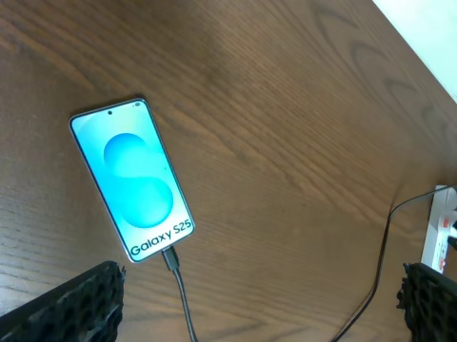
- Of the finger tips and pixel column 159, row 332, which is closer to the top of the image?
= the finger tips
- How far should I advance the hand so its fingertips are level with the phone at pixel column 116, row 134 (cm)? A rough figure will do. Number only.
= 20
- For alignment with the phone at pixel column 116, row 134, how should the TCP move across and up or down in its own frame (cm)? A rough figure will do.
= left: 13; down: 2
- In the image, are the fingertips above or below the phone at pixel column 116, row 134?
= below
